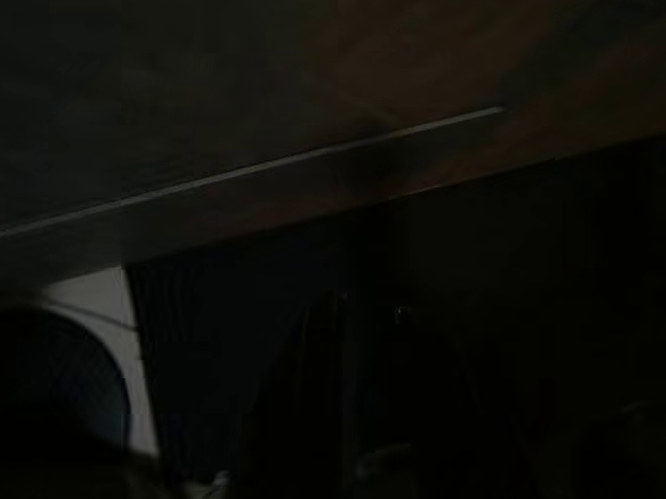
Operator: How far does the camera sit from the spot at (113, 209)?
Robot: Around 15.4 inches
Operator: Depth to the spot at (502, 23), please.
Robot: Around 9.5 inches
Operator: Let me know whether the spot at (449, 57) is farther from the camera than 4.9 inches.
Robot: Yes
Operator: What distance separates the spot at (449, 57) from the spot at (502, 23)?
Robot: Around 1.3 inches
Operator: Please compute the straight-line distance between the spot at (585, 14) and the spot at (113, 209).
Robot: Around 14.6 inches
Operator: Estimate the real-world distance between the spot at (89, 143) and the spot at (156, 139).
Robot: Around 1.5 inches
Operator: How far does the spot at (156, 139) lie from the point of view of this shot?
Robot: Around 11.1 inches
